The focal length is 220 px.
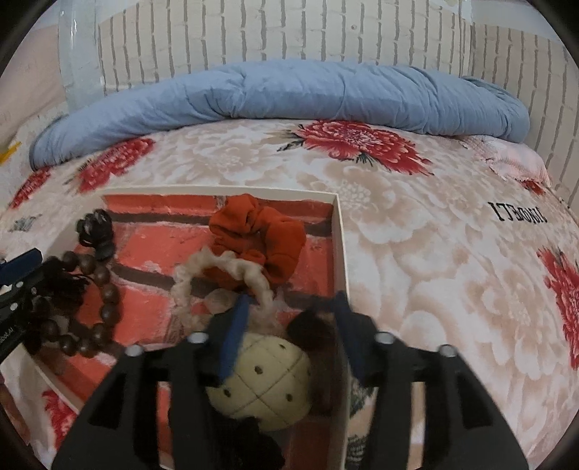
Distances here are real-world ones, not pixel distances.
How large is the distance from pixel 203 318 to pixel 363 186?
0.23 m

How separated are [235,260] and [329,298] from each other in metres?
0.08

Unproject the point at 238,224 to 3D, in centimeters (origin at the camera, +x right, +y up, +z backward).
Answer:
(-3.9, 1.0, -16.7)

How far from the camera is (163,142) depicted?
0.42 metres

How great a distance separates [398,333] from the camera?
144 millimetres

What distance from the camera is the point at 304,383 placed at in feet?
0.32

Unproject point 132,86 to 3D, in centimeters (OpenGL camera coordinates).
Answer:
(-74.1, 70.8, -66.2)

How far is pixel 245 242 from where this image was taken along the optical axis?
0.17m

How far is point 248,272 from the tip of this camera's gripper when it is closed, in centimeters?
3.0

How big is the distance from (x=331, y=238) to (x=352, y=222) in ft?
0.11

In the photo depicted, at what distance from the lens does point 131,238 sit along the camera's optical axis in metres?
0.21

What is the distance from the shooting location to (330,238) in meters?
0.21

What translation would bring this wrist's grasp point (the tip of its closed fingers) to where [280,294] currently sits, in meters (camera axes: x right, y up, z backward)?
(-0.008, -0.008, -0.041)

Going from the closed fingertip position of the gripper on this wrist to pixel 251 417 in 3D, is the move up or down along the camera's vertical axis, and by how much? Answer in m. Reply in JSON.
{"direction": "down", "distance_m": 0.047}

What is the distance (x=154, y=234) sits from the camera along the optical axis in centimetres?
21.2

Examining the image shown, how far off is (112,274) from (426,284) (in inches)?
11.88

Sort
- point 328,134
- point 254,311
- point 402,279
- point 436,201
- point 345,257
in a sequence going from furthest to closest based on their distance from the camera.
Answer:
point 328,134
point 436,201
point 402,279
point 345,257
point 254,311

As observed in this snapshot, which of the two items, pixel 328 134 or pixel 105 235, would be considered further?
pixel 328 134

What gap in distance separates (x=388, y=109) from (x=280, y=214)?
46.7 centimetres

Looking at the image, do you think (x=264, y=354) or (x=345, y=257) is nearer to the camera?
(x=264, y=354)

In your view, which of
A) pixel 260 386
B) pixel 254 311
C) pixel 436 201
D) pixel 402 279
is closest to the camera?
pixel 260 386

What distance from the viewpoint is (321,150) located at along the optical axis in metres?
0.35

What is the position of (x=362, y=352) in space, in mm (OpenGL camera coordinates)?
(26, -41, -68)

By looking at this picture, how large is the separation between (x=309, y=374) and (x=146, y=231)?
221 mm

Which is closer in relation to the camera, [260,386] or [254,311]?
[260,386]

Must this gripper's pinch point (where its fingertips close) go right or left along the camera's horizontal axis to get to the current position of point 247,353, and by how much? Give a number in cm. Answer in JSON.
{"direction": "left", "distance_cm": 2.2}

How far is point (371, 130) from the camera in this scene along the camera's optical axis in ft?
1.50
